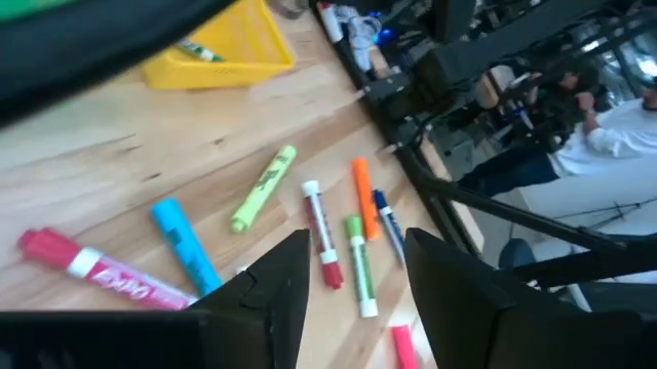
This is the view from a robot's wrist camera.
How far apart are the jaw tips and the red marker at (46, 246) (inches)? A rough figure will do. Roughly 8 in.
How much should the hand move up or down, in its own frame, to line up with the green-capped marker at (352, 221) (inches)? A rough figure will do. Go 5 in down.
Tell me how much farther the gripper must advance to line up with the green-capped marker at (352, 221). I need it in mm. The green-capped marker at (352, 221) is 275 mm ahead.
